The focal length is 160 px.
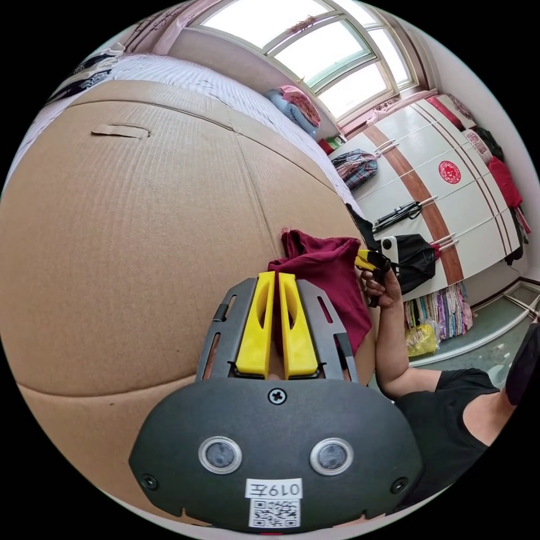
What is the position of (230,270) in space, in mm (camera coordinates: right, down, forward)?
(-57, -6, 212)

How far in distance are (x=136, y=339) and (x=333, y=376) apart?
16.5 centimetres

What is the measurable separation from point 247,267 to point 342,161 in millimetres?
2946

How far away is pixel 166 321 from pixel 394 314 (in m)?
0.583

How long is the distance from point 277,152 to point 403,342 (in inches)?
33.49

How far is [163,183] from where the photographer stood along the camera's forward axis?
0.178m

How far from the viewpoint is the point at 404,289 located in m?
1.730

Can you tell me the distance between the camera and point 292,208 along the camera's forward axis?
1.307 feet

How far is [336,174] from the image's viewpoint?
1563mm

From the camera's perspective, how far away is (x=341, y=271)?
0.372m

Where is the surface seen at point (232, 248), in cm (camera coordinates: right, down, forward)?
(-6.0, -3.8, 22.6)

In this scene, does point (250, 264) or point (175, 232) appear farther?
point (250, 264)

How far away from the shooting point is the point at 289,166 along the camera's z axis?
1.776 feet

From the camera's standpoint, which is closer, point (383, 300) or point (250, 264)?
point (250, 264)

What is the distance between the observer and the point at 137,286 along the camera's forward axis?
0.126 metres

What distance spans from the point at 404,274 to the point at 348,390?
241.5cm

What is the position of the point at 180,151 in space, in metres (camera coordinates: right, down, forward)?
(-0.176, -0.232, 0.216)

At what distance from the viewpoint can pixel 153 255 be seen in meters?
0.147

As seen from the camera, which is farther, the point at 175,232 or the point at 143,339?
the point at 175,232

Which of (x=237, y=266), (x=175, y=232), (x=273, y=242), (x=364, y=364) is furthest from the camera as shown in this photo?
(x=364, y=364)

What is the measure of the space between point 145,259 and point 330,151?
3517 millimetres

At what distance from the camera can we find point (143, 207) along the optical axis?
15.1cm

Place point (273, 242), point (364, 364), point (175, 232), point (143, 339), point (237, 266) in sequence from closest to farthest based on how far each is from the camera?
point (143, 339)
point (175, 232)
point (237, 266)
point (273, 242)
point (364, 364)
